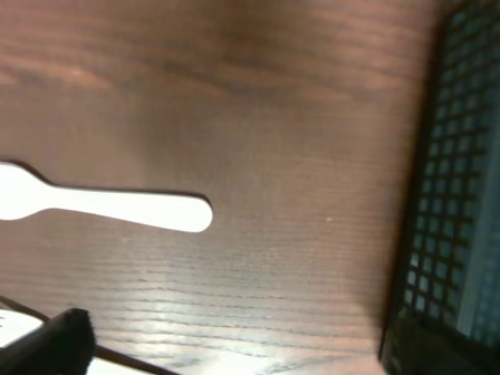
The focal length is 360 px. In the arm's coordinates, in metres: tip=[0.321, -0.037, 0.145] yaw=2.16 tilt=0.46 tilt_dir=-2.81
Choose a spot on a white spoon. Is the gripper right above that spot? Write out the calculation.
White spoon: pixel (1, 191)
Going straight down, the gripper lands at: (211, 248)
Gap right in the image: about -0.135 m
Gap up in the image: about 0.037 m
Image right, in the arm's axes = (cos(yaw), sin(yaw)) = (cos(2.16), sin(2.16)) = (-0.556, 0.831)
Image up, in the arm's axes = (-sin(yaw), cos(yaw)) = (-0.831, -0.556)
Move = gap right * image right + gap up * image up = -0.135 * (-0.556, 0.831) + 0.037 * (-0.831, -0.556) = (0.044, -0.133) m
New position = tip + move = (0.321, -0.037) + (0.044, -0.133) = (0.365, -0.170) m
Length of the move = sqrt(0.044^2 + (-0.133)^2) = 0.140 m
Lined up (within 0.02 m)? 0.140 >= 0.02, so no
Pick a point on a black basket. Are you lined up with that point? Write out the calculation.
Black basket: pixel (496, 288)
Going straight down, the gripper lands at: (211, 248)
Gap right in the image: about 0.202 m
Gap up in the image: about -0.028 m
Image right, in the arm's axes = (cos(yaw), sin(yaw)) = (cos(2.16), sin(2.16)) = (-0.556, 0.831)
Image up, in the arm's axes = (-sin(yaw), cos(yaw)) = (-0.831, -0.556)
Move = gap right * image right + gap up * image up = 0.202 * (-0.556, 0.831) + (-0.028) * (-0.831, -0.556) = (-0.089, 0.183) m
New position = tip + move = (0.321, -0.037) + (-0.089, 0.183) = (0.232, 0.146) m
Length of the move = sqrt((-0.089)^2 + 0.183^2) = 0.203 m
Lined up (within 0.02 m)? 0.203 >= 0.02, so no
